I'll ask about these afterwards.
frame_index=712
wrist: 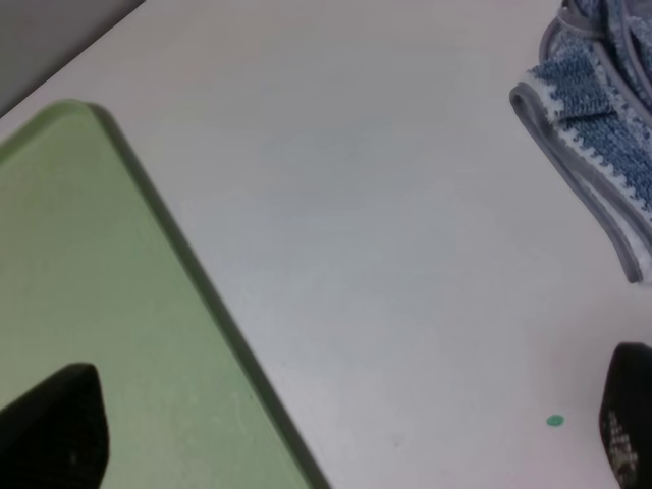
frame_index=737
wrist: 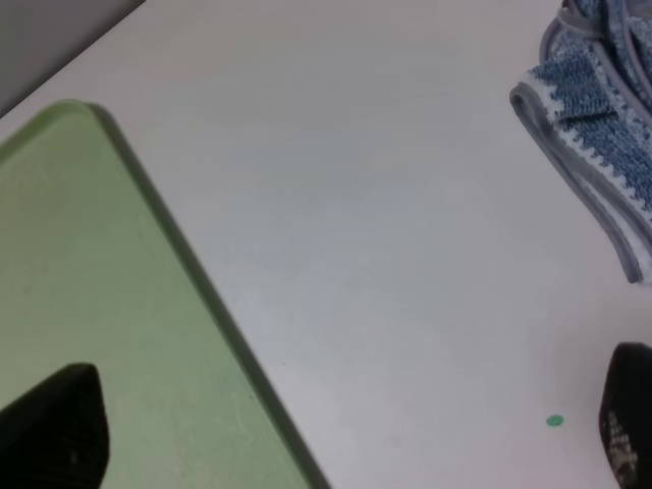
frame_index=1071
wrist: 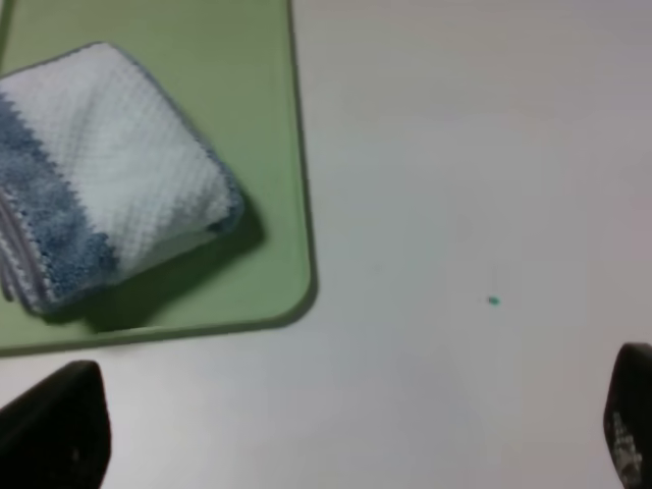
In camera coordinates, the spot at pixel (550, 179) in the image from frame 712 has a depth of 14.7 in.
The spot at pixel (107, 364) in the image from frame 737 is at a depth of 17.6 in.
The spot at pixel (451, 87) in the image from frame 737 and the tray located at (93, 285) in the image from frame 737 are 11.6 in apart.
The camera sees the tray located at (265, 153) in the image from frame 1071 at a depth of 20.9 in.
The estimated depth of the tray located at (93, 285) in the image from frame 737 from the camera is 18.4 in.
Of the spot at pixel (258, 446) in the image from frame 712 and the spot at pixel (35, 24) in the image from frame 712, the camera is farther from the spot at pixel (35, 24) in the image from frame 712.
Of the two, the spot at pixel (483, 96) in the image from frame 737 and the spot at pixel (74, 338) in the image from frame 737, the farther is the spot at pixel (74, 338) in the image from frame 737.
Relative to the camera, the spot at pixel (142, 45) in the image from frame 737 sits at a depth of 20.0 in.
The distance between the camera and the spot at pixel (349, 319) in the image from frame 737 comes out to 15.6 in.
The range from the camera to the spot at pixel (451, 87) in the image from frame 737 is 16.1 in.
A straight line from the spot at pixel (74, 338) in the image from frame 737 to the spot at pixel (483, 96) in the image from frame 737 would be 13.2 in long.
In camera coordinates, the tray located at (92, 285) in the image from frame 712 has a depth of 18.4 in.
